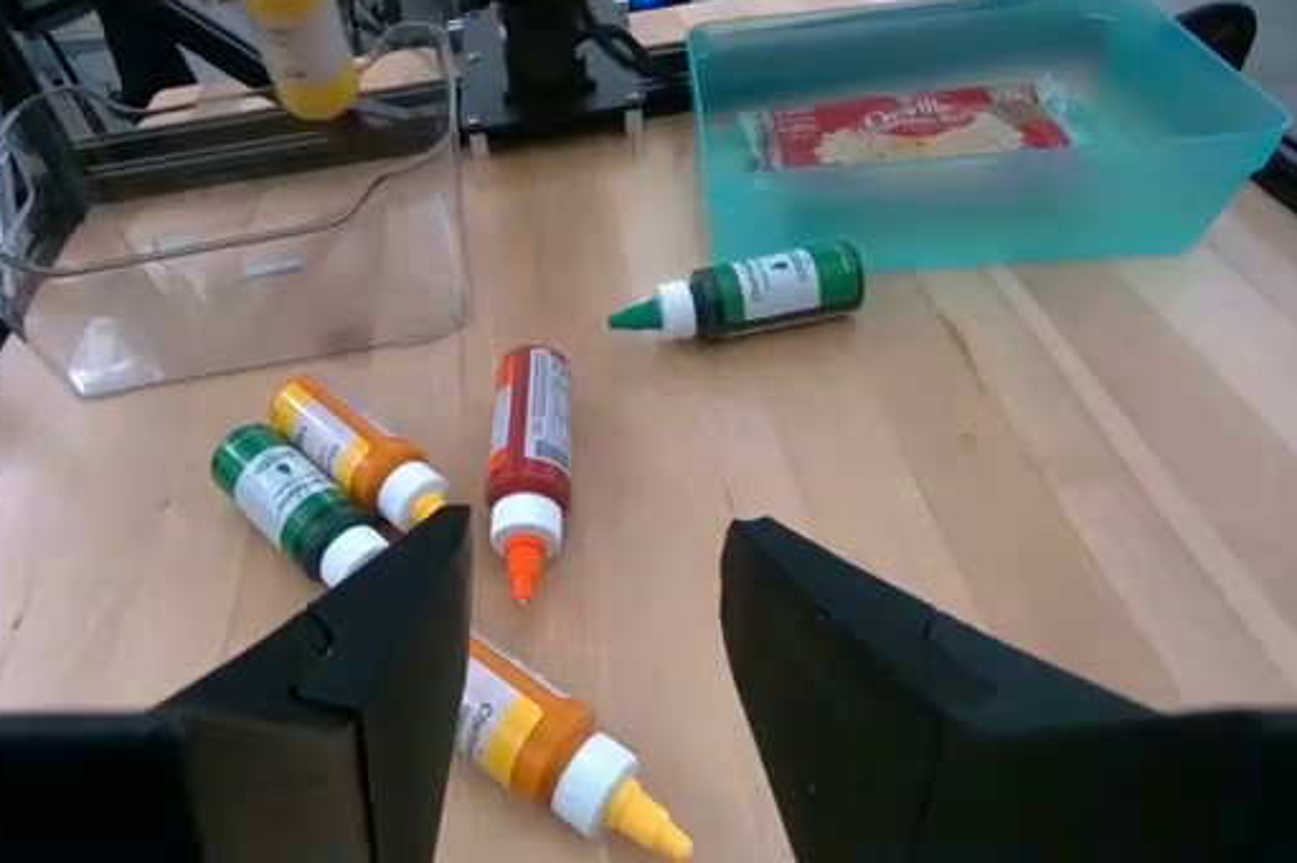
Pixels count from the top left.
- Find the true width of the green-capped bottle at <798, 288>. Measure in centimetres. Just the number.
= 3.5
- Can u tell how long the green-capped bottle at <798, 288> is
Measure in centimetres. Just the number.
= 12.0
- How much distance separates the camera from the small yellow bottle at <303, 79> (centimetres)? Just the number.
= 31.2
